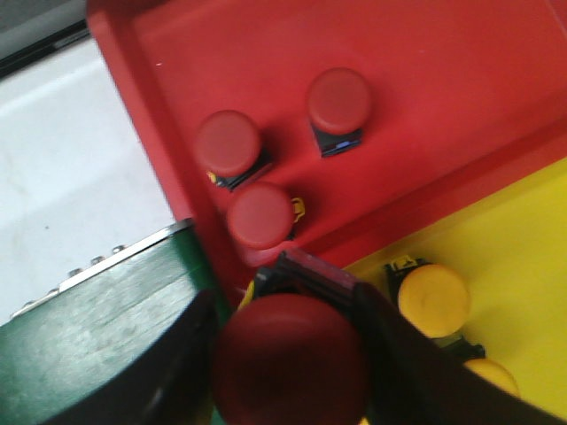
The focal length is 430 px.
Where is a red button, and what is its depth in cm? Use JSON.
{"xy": [339, 97], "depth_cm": 24.5}
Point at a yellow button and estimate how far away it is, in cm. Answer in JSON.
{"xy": [434, 298], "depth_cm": 23.6}
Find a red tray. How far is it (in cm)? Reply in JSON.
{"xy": [465, 74], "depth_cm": 31.9}
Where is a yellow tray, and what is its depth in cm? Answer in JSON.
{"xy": [505, 243], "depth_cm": 30.9}
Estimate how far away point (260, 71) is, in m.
0.323
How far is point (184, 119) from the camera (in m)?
0.321
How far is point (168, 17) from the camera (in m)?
0.328
